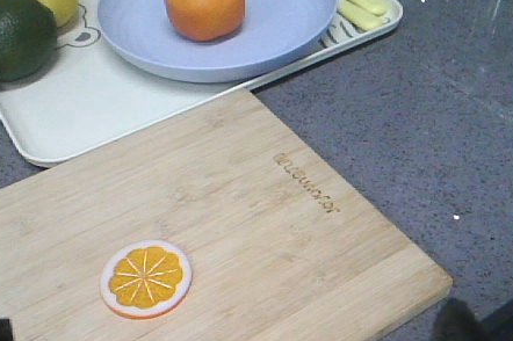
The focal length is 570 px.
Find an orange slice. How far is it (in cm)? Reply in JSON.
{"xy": [145, 278], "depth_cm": 35.6}
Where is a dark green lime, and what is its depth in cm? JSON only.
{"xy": [8, 38], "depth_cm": 48.0}
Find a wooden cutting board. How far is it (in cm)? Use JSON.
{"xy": [305, 274], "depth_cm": 35.7}
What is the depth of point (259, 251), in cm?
37.0
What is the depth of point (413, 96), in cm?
47.2
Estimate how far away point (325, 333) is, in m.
0.331
